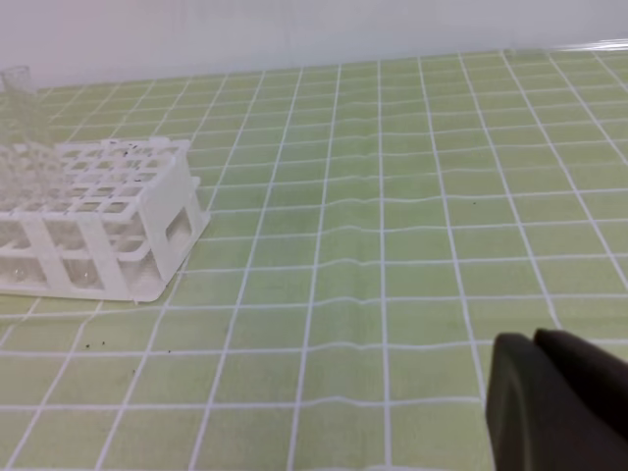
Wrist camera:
Query: Is it pixel x=245, y=449 or pixel x=408, y=309 that's closer to the camera?
Result: Comparing pixel x=245, y=449 with pixel x=408, y=309, the nearer to the camera is pixel x=245, y=449.
Query: How far is pixel x=561, y=174 from me, looking through this camera?
Result: The range from the camera to pixel x=561, y=174 is 469mm.
Query: I want to know how far pixel x=22, y=260 is from the camera.
Result: From the look of it, pixel x=22, y=260 is 426mm from the camera.
Query: Relative to the camera, is pixel x=337, y=42 nearer than pixel x=51, y=308?
Result: nope
